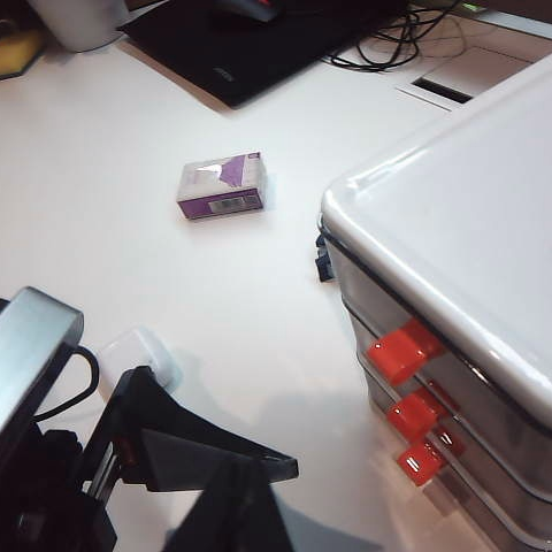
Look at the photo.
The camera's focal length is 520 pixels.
est. length of the purple-and-white box seen at (222, 189) (centimetres) ... 8
depth reading for the purple-and-white box seen at (222, 189) (centimetres) ... 46
